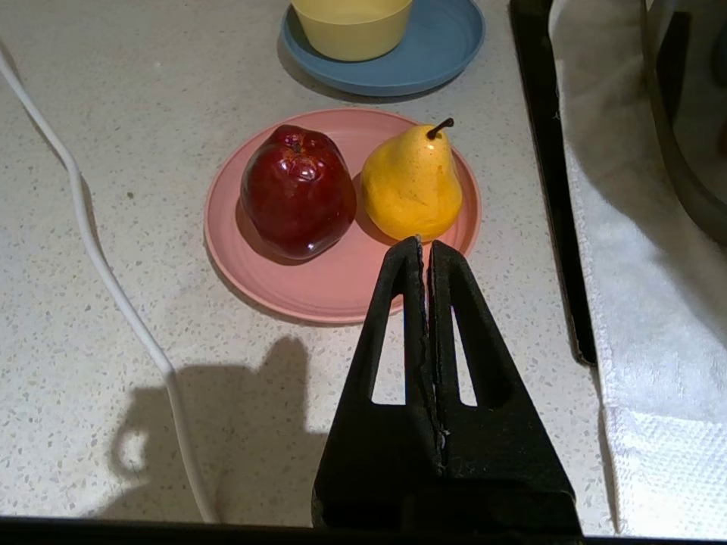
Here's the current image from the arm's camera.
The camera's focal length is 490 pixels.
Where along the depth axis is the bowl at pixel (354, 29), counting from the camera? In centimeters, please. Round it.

43 cm.

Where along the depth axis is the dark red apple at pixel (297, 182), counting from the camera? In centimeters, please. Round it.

28 cm.

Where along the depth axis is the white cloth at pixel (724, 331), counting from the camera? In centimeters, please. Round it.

31 cm.

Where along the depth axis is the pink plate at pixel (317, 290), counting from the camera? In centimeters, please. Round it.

32 cm.

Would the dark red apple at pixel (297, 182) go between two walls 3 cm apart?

No.

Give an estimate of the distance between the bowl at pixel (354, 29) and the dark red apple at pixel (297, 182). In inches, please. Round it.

9 in.

